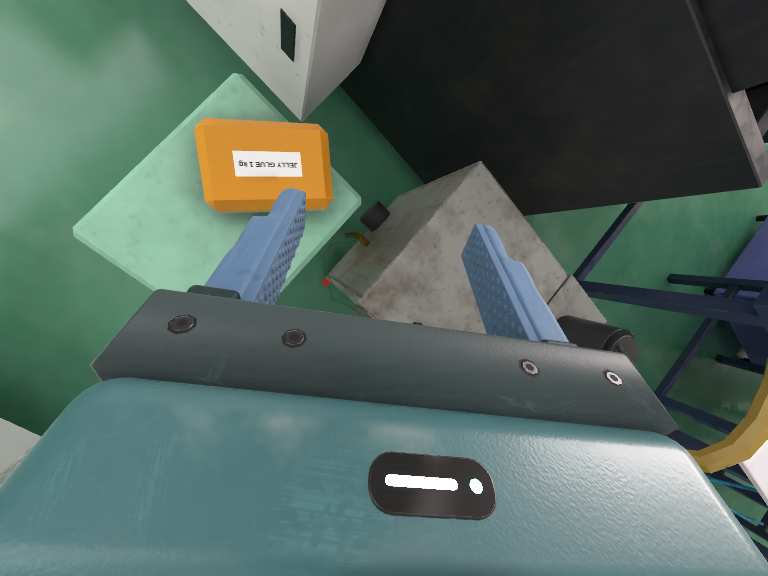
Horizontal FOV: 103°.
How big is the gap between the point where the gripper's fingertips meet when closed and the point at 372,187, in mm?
1009

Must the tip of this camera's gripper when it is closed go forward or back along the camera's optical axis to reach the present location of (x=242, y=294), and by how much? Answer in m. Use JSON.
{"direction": "back", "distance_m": 0.067}

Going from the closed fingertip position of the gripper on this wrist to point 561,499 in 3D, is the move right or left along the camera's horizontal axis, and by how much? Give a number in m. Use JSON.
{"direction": "right", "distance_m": 0.025}

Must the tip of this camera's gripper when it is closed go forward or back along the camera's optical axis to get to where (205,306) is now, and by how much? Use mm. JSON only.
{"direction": "back", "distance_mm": 88}

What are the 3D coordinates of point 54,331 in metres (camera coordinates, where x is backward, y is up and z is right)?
(-0.872, -0.125, -0.946)

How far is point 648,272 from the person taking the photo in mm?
1619

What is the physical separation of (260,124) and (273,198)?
0.09 meters

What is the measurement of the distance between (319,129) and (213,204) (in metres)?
0.17

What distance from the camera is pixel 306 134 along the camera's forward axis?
1.289ft

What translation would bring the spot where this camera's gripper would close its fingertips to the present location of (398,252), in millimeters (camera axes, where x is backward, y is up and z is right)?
(-411, 35, 24)

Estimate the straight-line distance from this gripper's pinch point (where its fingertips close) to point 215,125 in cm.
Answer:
33.5

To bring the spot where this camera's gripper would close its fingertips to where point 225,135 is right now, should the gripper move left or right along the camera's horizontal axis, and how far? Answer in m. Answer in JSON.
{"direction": "left", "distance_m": 0.193}

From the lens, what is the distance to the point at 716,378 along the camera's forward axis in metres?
1.96

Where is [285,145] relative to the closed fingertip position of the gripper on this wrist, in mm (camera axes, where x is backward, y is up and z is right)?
(-237, 151, -128)

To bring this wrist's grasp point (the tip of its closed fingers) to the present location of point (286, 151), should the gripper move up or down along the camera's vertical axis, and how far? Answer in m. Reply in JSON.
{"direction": "up", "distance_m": 0.144}

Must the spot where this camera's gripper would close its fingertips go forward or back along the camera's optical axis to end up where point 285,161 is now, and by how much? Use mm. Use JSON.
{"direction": "forward", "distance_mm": 239}

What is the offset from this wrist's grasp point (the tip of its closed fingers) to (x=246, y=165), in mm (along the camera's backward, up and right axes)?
(-226, 121, -173)

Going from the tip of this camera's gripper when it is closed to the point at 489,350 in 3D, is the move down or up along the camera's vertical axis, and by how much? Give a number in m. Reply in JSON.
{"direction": "down", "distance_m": 0.045}

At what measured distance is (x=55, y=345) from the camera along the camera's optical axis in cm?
87.7

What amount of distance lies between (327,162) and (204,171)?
15.1 centimetres
